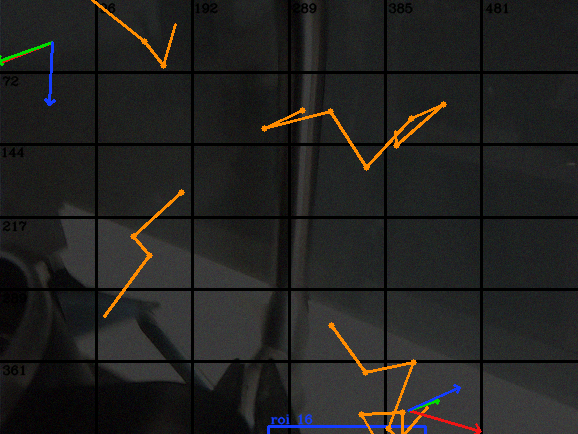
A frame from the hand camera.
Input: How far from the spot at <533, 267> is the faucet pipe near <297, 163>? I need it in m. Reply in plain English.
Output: It comes to 0.182 m.
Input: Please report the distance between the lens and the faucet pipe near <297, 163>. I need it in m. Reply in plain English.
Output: About 0.245 m from the camera.
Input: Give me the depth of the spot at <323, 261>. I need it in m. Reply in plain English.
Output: I'd say 0.369 m.
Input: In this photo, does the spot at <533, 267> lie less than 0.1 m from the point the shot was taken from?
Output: No.
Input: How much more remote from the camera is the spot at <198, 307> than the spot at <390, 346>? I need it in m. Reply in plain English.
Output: 0.061 m more distance.
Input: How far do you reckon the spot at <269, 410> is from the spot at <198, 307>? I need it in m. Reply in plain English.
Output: Roughly 0.375 m in a straight line.
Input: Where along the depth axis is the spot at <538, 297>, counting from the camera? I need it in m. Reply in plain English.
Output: 0.297 m, roughly.
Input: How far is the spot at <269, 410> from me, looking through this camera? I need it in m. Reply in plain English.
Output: It's 0.080 m away.
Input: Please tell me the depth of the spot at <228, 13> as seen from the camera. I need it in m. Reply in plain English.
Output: Looks like 0.281 m.
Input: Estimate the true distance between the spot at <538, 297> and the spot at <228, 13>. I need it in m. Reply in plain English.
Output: The distance is about 0.296 m.
